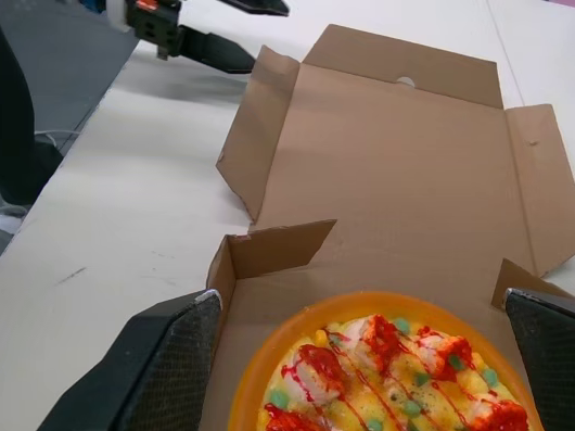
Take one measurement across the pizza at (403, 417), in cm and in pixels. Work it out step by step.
Actual size ≈ 13.9 cm
Opposite edges: (257, 417), (527, 417)
Apparent size = 527 - 257 = 270 px
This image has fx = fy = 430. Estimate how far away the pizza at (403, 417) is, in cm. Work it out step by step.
Distance from the camera = focal length × actual size / apparent size = 430 × 13.9 / 270 = 22.1 cm
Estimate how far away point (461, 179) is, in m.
0.35
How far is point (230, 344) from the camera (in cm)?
23.9
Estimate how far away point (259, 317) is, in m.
0.25
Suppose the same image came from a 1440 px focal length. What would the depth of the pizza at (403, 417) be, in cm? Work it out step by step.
Distance from the camera = focal length × actual size / apparent size = 1440 × 13.9 / 270 = 74.1 cm
